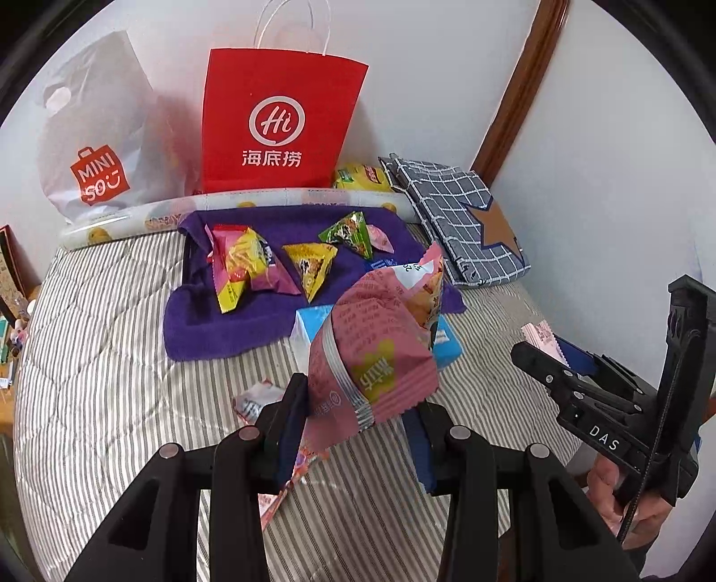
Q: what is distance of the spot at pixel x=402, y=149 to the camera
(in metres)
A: approximately 0.564 metres
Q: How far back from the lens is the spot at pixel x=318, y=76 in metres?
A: approximately 0.281 metres
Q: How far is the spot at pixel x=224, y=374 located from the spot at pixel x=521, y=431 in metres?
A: approximately 0.367 metres
